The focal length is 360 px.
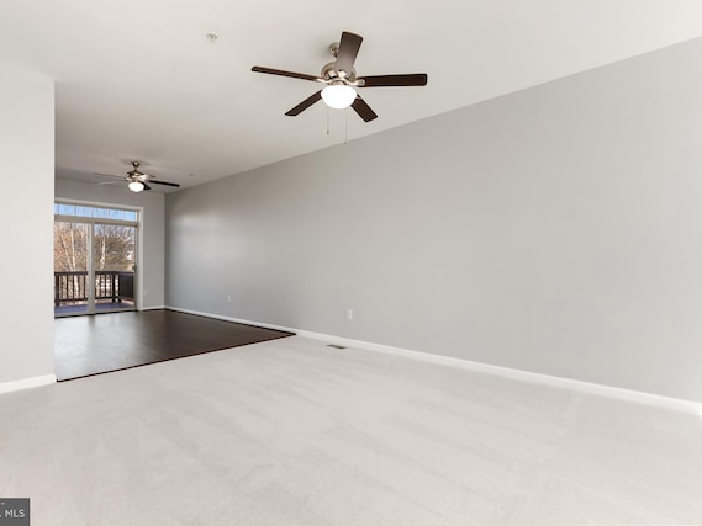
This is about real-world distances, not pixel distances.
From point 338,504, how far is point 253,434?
84 centimetres

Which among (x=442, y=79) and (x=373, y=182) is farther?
(x=373, y=182)

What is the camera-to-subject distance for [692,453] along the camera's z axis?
84.6 inches

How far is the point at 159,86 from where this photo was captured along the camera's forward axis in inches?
132

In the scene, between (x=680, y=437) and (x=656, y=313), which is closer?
(x=680, y=437)

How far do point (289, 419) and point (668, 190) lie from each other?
11.0 ft

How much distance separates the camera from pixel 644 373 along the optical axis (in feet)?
9.66

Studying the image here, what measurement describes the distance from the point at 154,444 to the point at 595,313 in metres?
3.47

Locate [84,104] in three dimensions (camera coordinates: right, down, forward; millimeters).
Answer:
(-2801, -1670, 3691)

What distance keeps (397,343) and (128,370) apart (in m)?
2.92

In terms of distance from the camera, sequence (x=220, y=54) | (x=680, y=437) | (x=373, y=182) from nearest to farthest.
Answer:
1. (x=680, y=437)
2. (x=220, y=54)
3. (x=373, y=182)

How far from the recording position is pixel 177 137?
4.73 meters

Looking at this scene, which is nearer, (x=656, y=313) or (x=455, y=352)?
(x=656, y=313)

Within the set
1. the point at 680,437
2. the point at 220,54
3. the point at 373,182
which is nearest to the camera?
the point at 680,437

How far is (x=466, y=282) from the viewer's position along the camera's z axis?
3.86m

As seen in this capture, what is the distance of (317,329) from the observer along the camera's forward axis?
17.2 feet

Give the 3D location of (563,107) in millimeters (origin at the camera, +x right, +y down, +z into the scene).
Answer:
(1897, -1393, 3297)

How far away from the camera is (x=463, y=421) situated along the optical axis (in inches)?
99.2

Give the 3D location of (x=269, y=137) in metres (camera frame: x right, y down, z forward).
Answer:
(-1.08, -1.67, 4.74)

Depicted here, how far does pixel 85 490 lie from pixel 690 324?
4.02 metres

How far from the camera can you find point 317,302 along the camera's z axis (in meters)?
5.25

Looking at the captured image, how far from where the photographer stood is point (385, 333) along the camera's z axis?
449 centimetres

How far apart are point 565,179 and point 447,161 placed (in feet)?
3.87
